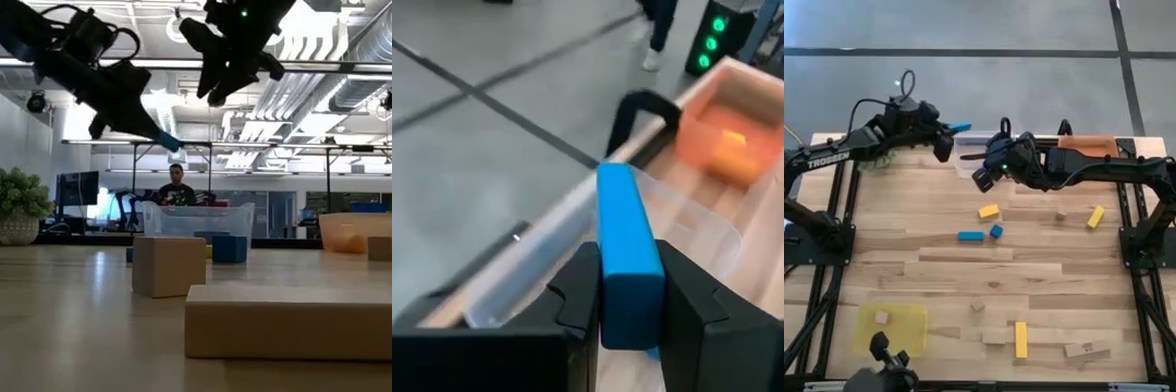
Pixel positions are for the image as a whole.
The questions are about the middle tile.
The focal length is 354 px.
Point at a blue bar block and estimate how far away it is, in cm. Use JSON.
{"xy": [623, 235], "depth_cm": 9.8}
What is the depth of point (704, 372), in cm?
6.1
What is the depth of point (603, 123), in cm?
200.3
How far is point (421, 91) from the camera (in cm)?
196.7
